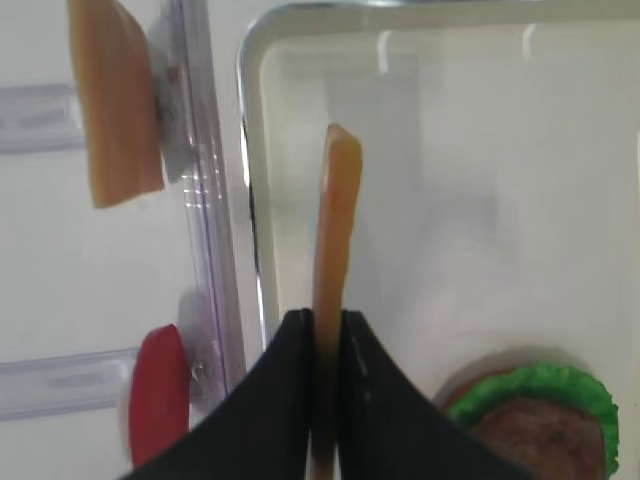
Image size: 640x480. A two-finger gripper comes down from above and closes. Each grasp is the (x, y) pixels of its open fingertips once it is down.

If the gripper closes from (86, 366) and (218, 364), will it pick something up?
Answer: Yes

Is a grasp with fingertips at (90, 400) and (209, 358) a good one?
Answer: Yes

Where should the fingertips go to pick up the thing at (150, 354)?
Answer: [[116, 406], [192, 394]]

